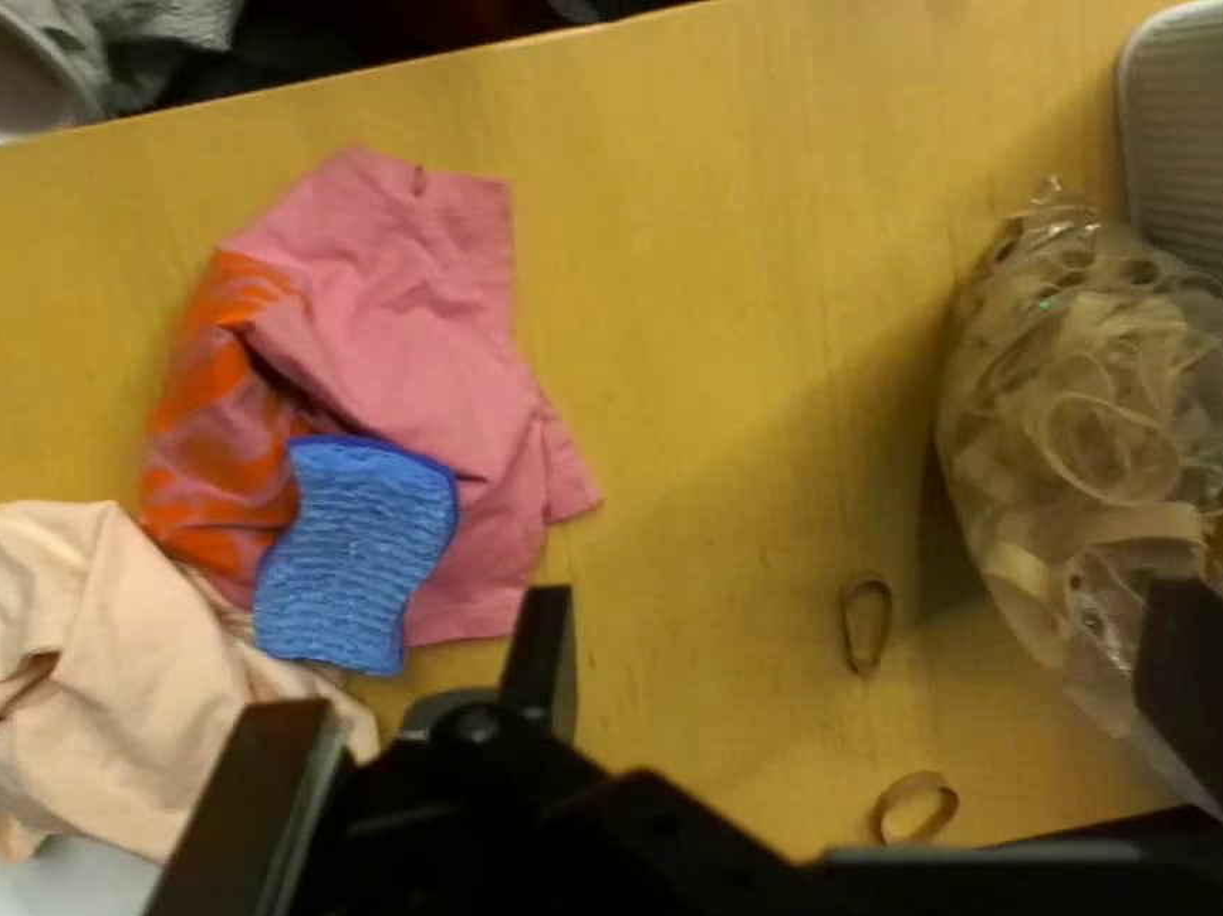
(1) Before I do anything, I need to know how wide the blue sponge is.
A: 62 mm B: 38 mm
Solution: A: 62 mm
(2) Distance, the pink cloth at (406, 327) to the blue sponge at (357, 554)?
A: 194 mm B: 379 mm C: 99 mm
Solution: C: 99 mm
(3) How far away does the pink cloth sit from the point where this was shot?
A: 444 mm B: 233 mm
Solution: A: 444 mm
